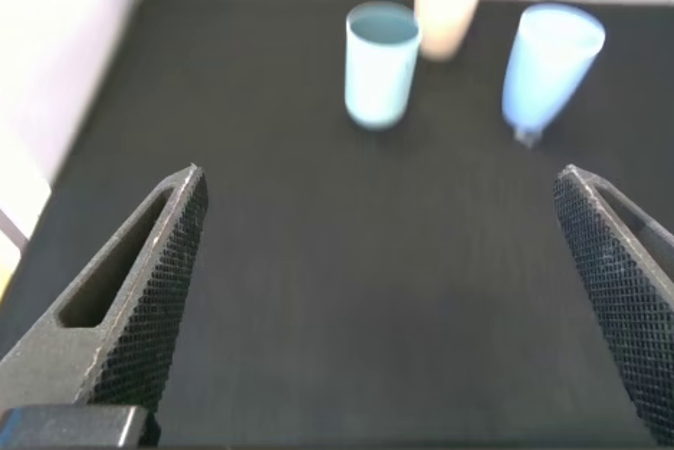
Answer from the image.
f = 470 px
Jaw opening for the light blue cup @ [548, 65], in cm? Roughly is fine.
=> Just about 7 centimetres.
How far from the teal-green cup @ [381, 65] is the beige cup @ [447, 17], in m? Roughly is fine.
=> Around 0.15 metres, point to point.
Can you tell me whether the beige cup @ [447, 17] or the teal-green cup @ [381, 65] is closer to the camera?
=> It looks like the teal-green cup is nearer.
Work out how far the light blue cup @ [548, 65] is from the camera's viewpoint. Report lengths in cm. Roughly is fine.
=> Approximately 43 centimetres.
